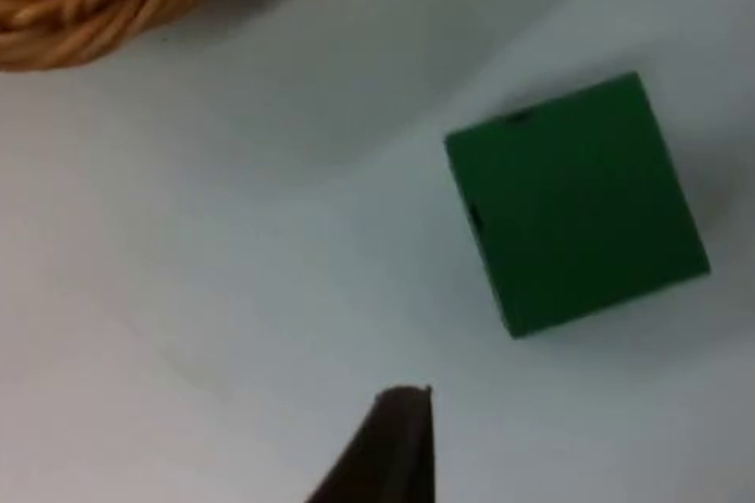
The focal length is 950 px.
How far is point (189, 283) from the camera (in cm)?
26.3
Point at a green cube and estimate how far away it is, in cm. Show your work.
Location: (580, 219)
Edge pixels: (542, 105), (610, 304)
Span in pixels = sqrt((610 - 542)**2 + (304 - 105)**2) = 210 px
Physical span ~ 4.9 cm
Distance from the camera = focal length * physical span / span in pixels = 950 * 4.9 / 210 = 22.2 cm
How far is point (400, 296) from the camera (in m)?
0.27
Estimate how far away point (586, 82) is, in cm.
27.2
